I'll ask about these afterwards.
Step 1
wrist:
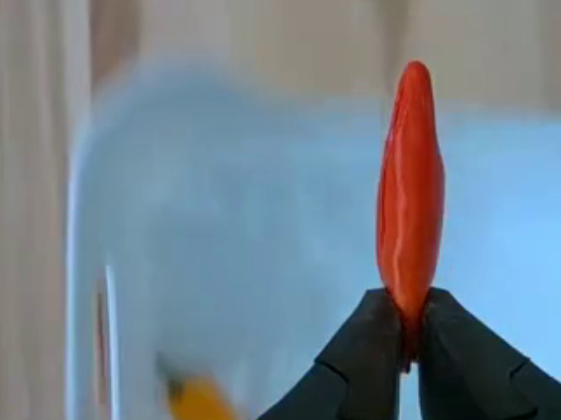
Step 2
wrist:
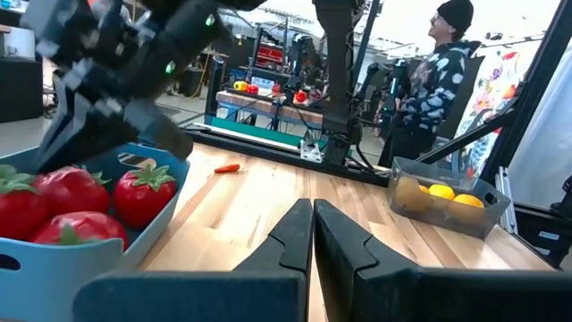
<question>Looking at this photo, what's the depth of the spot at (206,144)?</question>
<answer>69.3 cm</answer>
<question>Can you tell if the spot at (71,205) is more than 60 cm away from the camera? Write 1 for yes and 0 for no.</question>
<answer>0</answer>
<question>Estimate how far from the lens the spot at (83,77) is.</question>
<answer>23.2 cm</answer>
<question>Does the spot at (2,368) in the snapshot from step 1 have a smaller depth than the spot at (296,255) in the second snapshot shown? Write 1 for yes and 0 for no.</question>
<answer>0</answer>
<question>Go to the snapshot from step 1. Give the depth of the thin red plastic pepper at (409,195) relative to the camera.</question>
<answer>10.1 cm</answer>
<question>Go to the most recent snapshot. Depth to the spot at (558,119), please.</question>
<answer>231.6 cm</answer>
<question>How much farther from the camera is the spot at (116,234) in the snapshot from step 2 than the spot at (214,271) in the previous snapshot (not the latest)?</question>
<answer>4.2 cm</answer>
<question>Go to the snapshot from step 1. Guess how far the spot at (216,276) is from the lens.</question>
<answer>19.2 cm</answer>
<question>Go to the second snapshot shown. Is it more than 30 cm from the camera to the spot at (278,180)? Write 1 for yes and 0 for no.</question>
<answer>1</answer>
